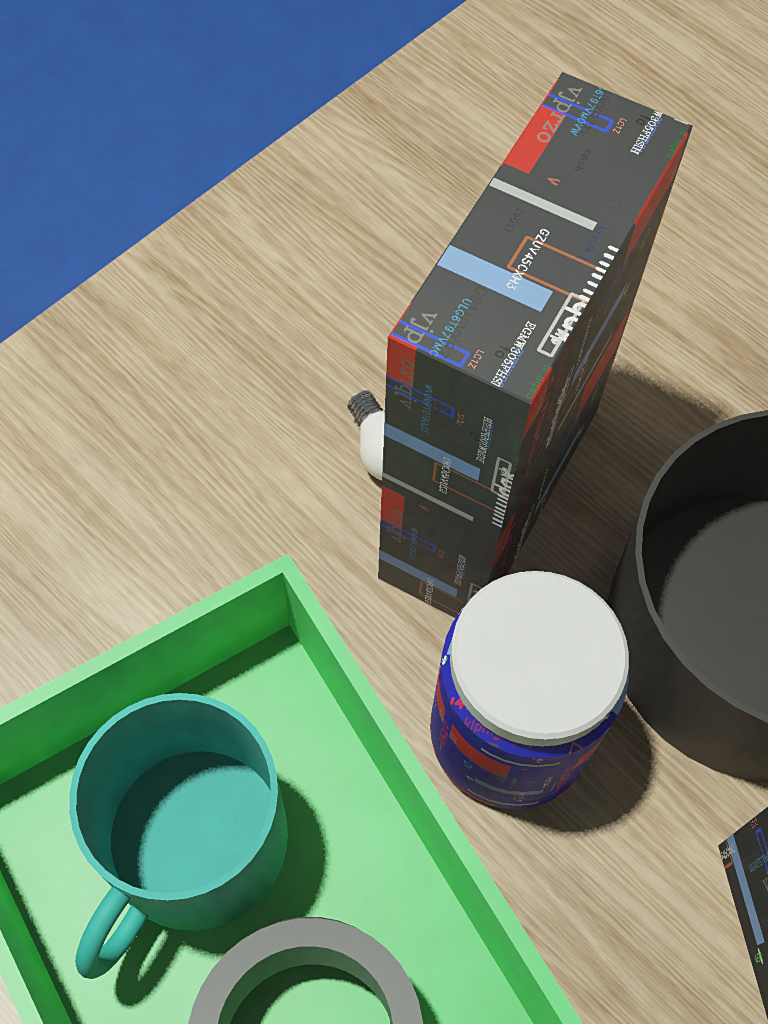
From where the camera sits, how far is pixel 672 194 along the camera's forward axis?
823 millimetres

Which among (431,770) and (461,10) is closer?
(431,770)

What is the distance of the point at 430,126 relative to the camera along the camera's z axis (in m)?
0.844

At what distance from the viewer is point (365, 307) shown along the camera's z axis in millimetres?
780

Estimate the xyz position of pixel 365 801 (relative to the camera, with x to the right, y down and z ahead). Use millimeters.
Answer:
(-9, 147, 645)

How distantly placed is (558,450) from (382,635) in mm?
138

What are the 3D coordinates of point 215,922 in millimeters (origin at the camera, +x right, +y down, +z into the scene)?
(-80, 195, 605)

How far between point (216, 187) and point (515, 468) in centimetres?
38.8

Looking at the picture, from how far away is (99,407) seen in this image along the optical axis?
0.745 metres

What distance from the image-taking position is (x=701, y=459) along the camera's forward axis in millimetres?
663

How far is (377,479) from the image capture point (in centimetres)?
72.8

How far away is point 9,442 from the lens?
734 millimetres

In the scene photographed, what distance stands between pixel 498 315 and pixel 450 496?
10.7cm

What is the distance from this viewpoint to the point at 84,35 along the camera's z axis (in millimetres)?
1717

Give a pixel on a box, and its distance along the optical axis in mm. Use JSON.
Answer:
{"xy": [517, 339], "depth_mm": 487}

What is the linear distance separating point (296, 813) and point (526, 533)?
0.638ft

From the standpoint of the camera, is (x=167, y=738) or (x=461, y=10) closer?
(x=167, y=738)

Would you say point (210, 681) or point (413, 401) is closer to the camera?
point (413, 401)
